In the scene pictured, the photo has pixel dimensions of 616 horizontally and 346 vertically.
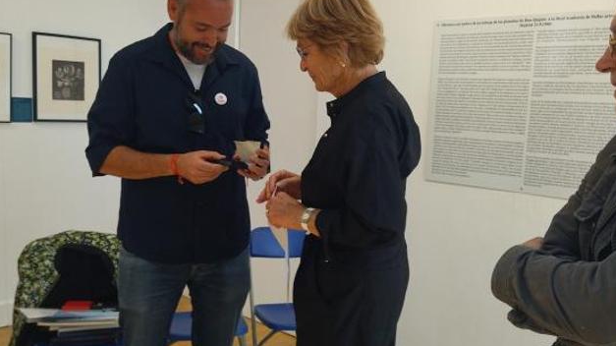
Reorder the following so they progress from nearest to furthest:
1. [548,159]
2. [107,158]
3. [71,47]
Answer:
[107,158] → [548,159] → [71,47]

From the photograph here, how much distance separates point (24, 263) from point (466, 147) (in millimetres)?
2215

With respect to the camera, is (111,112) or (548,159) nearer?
(111,112)

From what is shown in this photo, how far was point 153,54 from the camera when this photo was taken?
206 centimetres

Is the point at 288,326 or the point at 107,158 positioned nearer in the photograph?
the point at 107,158

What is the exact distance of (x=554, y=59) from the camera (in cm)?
272

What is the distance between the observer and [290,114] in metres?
4.16

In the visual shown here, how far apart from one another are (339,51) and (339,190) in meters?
0.40

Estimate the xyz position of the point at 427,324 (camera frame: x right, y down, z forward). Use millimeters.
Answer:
(671, 849, 3303)

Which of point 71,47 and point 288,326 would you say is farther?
point 71,47

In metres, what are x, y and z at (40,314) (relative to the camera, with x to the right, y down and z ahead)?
(-1.15, 0.61, 2.58)

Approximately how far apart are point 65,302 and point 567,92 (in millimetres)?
2493

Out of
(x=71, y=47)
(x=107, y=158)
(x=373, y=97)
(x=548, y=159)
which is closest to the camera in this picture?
(x=373, y=97)

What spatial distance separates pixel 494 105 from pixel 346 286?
1692mm

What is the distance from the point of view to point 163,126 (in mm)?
2055

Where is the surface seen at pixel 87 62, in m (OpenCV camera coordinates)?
(-1.61, -0.81, 4.40)

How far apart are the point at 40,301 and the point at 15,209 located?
5.39ft

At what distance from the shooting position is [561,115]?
272cm

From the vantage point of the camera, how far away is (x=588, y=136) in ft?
8.66

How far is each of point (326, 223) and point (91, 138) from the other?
36.6 inches

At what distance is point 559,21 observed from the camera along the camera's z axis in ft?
8.85

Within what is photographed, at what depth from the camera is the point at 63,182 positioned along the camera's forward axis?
4.34m

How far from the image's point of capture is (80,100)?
14.4ft
